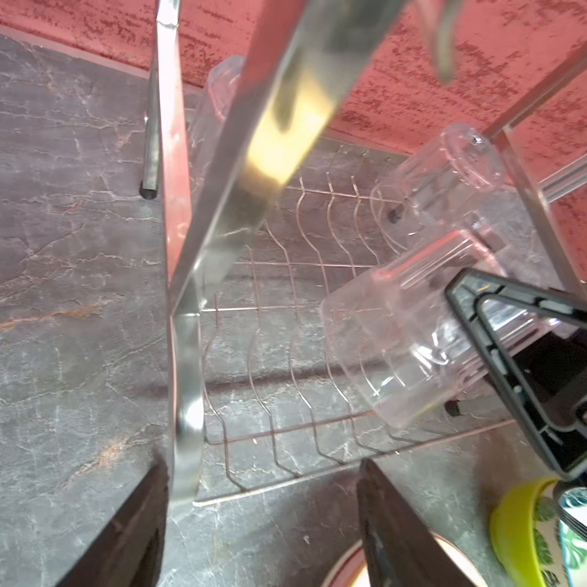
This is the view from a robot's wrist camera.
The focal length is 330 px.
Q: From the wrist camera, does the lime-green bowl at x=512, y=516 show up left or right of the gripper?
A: right
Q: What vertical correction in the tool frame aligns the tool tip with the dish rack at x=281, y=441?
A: 0.145 m down
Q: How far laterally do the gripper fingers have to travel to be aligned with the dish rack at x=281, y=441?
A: 0.018 m right
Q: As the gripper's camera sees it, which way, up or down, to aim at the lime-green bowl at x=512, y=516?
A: down
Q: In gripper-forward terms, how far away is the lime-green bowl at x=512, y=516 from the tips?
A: 0.118 m
